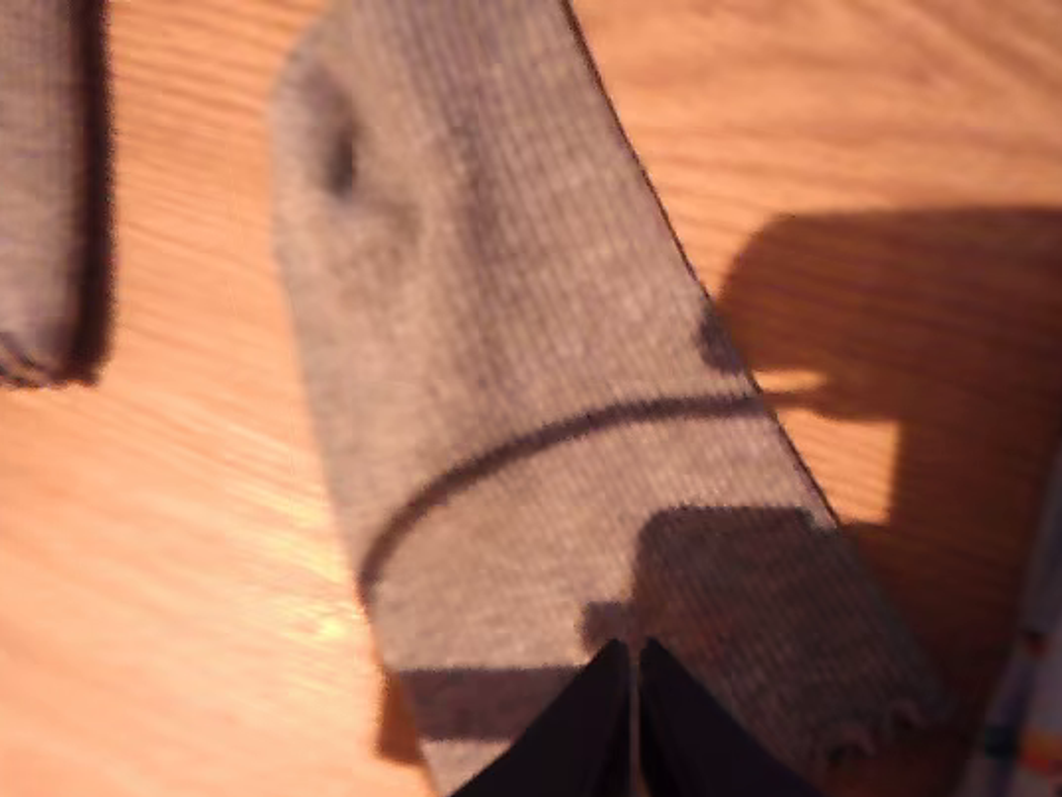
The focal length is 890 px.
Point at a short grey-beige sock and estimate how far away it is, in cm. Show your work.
Position in the image: (554, 485)
Opposite edges: (339, 522), (703, 322)
Size in the image = √((703 − 339)² + (522 − 322)²) = 415 px
Physical size ≈ 7.6 cm
Depth = focal length × physical size / size in the image = 890 × 7.6 / 415 = 16.3 cm
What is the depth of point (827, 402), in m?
0.166
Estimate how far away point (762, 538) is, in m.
0.162
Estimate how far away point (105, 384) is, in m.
0.168
